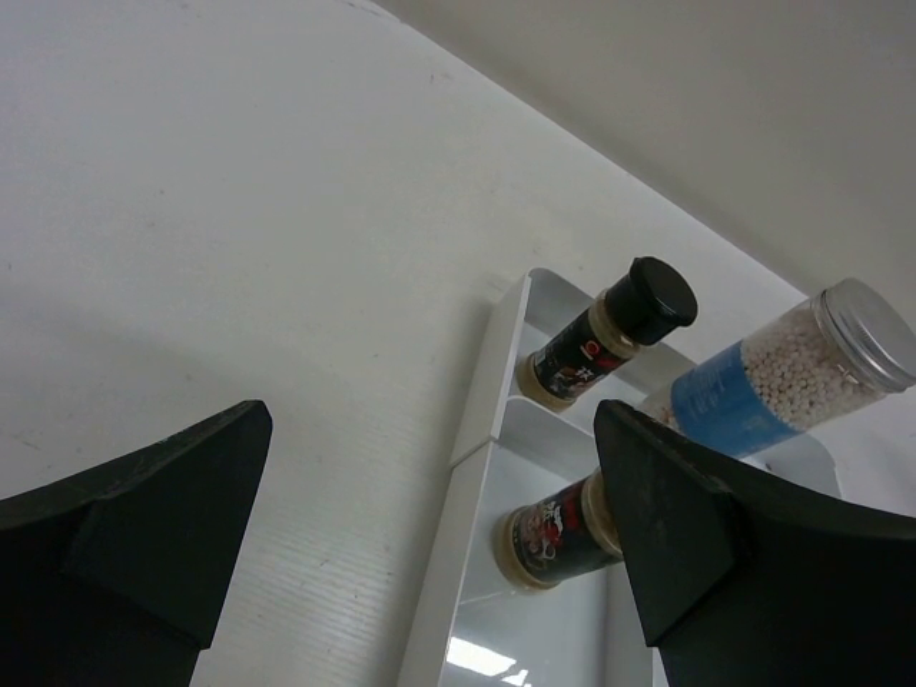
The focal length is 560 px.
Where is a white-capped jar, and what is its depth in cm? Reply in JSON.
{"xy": [840, 351], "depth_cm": 25.4}
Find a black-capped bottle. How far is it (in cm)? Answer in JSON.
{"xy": [631, 315], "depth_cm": 26.9}
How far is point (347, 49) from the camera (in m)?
0.451
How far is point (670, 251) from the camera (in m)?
0.537
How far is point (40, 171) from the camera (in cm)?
26.3
